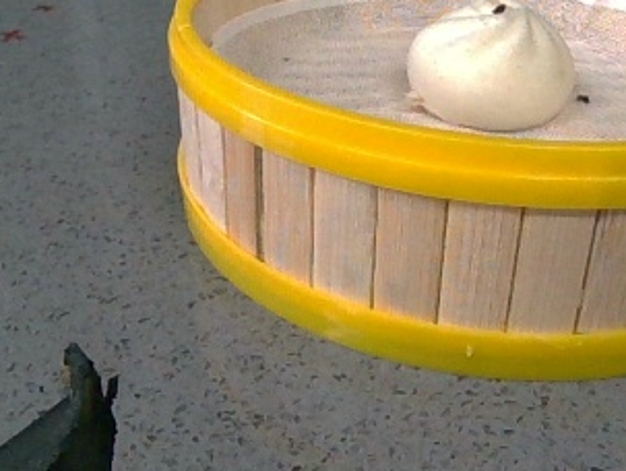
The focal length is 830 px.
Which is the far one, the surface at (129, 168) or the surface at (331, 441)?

surface at (129, 168)

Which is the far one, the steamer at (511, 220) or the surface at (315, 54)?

surface at (315, 54)

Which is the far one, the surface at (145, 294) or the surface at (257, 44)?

surface at (257, 44)

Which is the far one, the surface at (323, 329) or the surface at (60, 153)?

surface at (60, 153)

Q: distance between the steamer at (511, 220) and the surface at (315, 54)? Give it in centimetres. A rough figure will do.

17

